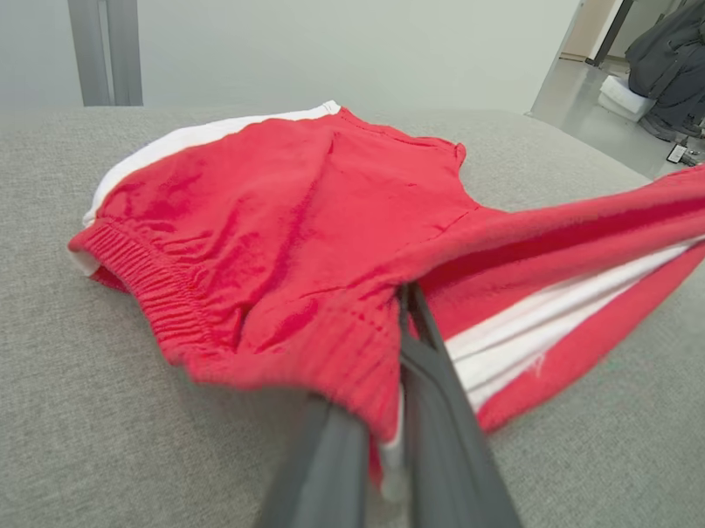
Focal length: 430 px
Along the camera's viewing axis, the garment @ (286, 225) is 0.210 m out.
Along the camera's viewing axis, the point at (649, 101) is 2.586 m out.
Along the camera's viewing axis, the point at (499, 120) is 0.573 m out.
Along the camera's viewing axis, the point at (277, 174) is 0.250 m out.
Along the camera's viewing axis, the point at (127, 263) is 0.174 m out.
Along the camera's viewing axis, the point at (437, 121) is 0.496 m out.
